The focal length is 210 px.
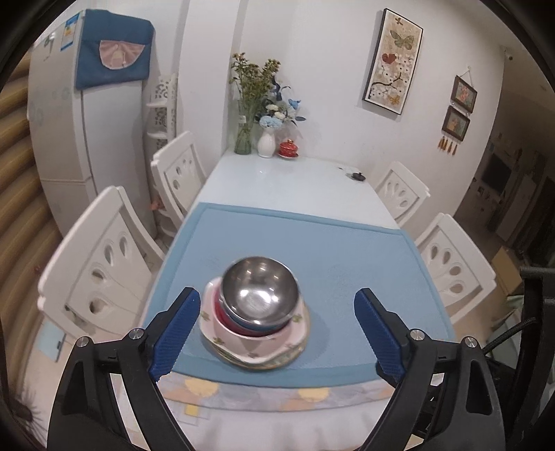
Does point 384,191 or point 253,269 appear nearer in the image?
point 253,269

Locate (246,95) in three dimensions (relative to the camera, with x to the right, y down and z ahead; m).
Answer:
(-0.139, -0.657, 0.873)

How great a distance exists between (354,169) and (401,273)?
805 mm

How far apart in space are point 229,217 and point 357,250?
0.384 metres

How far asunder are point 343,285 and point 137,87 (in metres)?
1.317

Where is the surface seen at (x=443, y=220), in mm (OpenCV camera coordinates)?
(617, -39, 601)

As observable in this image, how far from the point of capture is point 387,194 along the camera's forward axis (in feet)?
3.296

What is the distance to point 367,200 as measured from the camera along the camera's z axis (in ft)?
2.883

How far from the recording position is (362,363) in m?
0.331

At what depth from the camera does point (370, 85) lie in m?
0.852

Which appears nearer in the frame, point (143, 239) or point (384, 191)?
point (143, 239)

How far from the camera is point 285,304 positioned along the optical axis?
1.014 feet

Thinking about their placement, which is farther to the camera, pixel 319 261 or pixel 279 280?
pixel 319 261

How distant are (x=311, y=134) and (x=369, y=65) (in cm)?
54.0

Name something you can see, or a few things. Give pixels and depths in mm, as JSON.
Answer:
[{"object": "small red lidded cup", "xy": [288, 149], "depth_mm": 1042}, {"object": "red-lined bowl", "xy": [222, 313], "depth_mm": 279}, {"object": "bench", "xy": [294, 181], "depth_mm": 888}]

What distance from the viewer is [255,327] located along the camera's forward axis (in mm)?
263

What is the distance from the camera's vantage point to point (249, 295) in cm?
31.7

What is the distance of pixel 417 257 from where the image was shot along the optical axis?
23.53 inches
